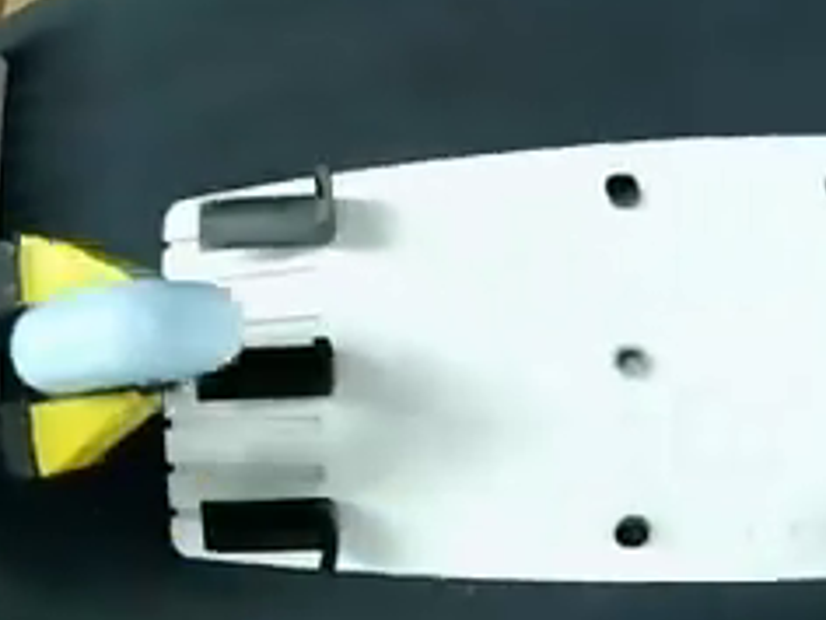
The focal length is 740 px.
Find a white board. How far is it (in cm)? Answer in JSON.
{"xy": [677, 359], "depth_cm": 24.8}
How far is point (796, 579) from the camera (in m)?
0.245
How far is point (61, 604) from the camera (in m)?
0.349
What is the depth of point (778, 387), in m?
0.238
